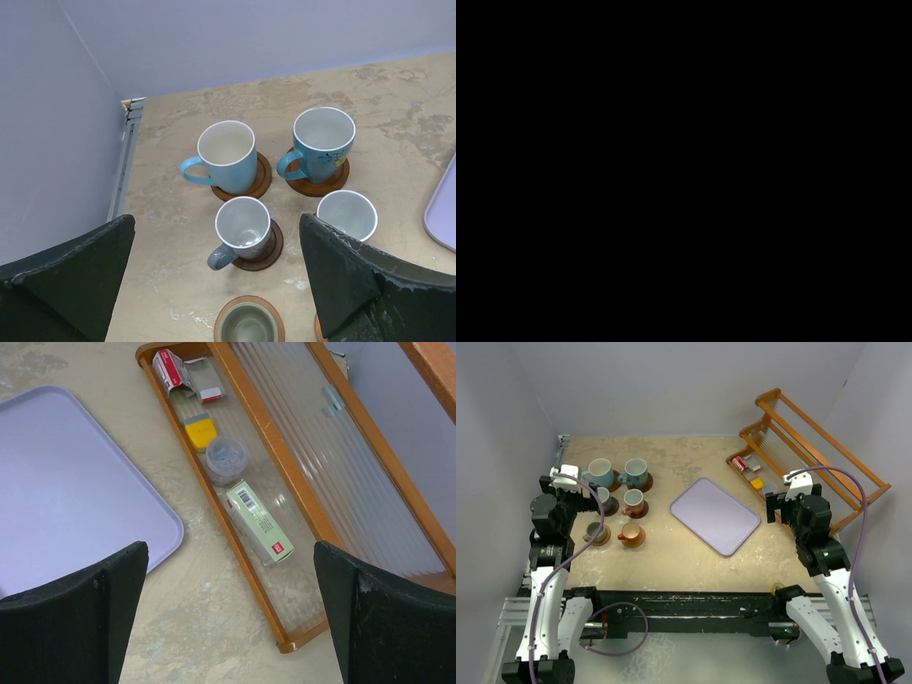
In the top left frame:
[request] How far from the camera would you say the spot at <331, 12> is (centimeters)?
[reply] 52.7
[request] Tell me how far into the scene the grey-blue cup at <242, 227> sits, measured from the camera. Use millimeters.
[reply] 406
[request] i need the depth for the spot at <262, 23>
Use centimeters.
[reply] 53.7
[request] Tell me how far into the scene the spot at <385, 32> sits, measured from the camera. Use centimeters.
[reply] 56.1
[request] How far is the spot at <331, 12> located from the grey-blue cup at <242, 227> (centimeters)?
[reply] 44.1
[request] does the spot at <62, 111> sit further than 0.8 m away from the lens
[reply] no
